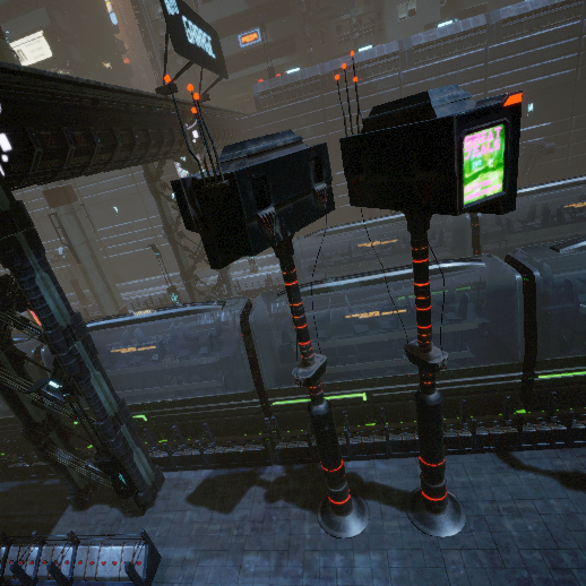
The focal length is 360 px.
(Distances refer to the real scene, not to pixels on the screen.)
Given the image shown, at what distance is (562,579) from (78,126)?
1667 centimetres

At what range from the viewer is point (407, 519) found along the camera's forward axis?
367 inches

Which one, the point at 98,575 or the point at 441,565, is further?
the point at 98,575

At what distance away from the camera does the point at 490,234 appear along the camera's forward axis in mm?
18137

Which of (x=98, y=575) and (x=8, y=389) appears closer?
(x=98, y=575)

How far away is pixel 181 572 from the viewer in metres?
8.95

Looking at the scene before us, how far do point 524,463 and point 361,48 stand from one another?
104 ft

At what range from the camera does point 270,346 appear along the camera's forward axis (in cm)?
1359

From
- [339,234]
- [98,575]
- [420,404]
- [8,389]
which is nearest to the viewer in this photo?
[420,404]

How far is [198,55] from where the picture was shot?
49.6 feet

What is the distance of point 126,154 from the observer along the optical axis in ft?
43.7

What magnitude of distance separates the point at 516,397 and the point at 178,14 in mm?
17462

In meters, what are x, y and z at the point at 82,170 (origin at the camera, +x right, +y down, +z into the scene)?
(-6.72, -3.84, 11.36)

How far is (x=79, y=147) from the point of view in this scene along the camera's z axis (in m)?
11.1

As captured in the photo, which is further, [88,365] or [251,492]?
[251,492]

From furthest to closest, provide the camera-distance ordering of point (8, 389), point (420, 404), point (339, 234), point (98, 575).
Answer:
point (339, 234) → point (8, 389) → point (98, 575) → point (420, 404)

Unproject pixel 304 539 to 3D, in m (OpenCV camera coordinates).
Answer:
(0.30, 6.63, 9.28)

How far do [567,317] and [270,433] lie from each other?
11075 mm

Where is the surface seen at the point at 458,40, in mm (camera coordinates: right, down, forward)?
(11946, -18294, 28911)

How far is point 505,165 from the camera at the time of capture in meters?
5.28

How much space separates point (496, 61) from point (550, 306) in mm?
25049

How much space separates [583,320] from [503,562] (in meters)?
8.96

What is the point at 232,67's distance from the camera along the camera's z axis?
38705 millimetres
